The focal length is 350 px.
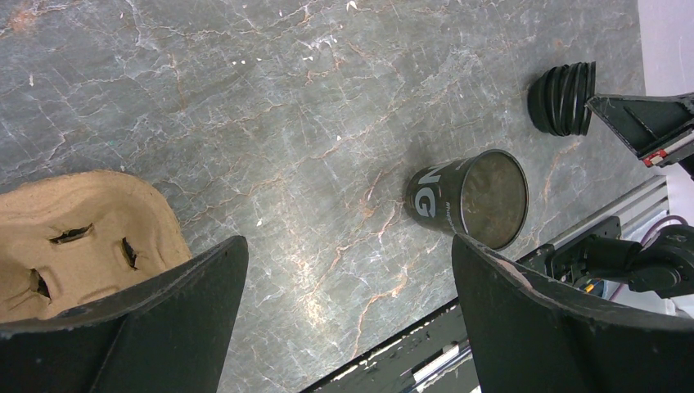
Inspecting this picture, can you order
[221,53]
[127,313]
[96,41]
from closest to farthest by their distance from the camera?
[127,313] → [96,41] → [221,53]

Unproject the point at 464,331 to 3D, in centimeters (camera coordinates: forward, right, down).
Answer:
(42.4, 13.5, 16.1)

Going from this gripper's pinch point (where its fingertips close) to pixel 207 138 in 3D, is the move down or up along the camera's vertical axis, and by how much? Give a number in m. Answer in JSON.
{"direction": "up", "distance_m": 0.065}

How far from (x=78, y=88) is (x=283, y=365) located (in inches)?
10.49

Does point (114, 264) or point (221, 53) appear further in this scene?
point (221, 53)

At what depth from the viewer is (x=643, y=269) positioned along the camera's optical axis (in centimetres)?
44.4

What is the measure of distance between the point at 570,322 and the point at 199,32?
29.9 cm

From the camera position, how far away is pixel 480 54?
42.0cm

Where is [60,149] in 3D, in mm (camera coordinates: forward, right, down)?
(231, -193, -32)

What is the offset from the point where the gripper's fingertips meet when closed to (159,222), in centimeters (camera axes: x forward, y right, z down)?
(5.2, -10.8, -0.4)

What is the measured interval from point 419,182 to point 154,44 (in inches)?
9.89

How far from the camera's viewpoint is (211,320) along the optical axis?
0.358 feet

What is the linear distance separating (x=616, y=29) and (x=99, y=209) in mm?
746

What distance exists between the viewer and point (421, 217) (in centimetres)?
35.5

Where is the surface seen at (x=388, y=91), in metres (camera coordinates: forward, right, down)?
(0.357, 0.036, -0.107)

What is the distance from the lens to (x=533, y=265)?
486mm

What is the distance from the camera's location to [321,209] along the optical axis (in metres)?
0.326

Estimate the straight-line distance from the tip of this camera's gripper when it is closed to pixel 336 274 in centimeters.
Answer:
19.5

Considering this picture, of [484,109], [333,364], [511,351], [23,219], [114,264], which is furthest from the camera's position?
[484,109]

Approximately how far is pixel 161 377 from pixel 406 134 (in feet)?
1.065

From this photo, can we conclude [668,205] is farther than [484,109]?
Yes

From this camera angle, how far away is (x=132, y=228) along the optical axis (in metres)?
0.216

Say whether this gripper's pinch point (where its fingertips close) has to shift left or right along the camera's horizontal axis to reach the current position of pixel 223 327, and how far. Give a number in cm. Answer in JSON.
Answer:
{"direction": "left", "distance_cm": 4.2}

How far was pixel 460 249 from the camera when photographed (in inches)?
5.27

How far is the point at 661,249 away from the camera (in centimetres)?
43.4

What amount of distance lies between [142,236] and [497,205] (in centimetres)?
27.1

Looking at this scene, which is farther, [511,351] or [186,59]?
[186,59]
